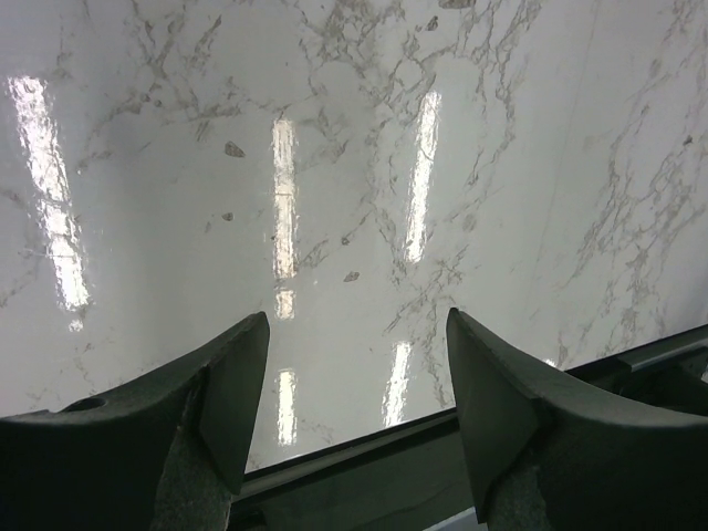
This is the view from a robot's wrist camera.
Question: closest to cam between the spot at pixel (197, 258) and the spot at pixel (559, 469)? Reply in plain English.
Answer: From the camera's viewpoint, the closer of the spot at pixel (197, 258) and the spot at pixel (559, 469) is the spot at pixel (559, 469).

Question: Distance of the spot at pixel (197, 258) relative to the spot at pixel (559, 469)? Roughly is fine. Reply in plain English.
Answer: distance from the spot at pixel (559, 469) to the spot at pixel (197, 258) is roughly 199 millimetres

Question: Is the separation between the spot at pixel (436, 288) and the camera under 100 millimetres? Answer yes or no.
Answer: no

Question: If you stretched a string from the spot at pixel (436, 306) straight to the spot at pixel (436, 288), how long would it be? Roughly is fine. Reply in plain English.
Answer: The actual distance between the spot at pixel (436, 306) and the spot at pixel (436, 288) is close to 16 millimetres.

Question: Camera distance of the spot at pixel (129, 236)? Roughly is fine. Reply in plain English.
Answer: From the viewpoint of this photo, the spot at pixel (129, 236) is 205 millimetres away.

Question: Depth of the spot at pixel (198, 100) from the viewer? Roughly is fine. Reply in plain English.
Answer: The distance from the camera to the spot at pixel (198, 100) is 196 millimetres.

